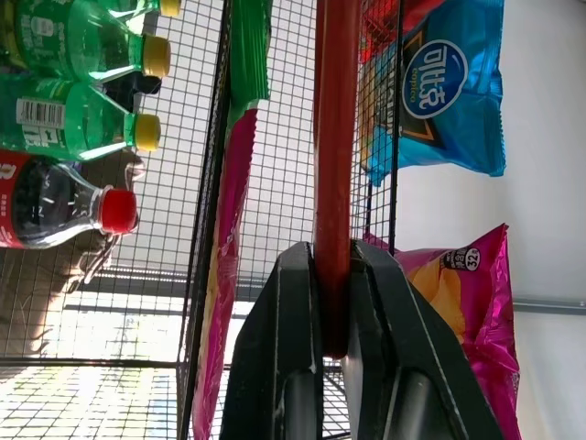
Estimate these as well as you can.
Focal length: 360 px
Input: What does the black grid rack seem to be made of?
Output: It seems to be made of metal wire.
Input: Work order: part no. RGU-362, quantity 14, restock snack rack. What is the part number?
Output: The part number is RGU-362.
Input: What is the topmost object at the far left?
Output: Bottle
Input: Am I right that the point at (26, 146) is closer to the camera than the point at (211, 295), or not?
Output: no
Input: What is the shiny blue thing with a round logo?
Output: A snack bag
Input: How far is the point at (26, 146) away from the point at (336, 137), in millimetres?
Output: roughly 269 millimetres
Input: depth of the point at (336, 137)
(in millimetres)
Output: roughly 76 millimetres
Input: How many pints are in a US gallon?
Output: There are 8 pints in a US gallon.
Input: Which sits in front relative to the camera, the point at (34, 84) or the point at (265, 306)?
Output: the point at (265, 306)
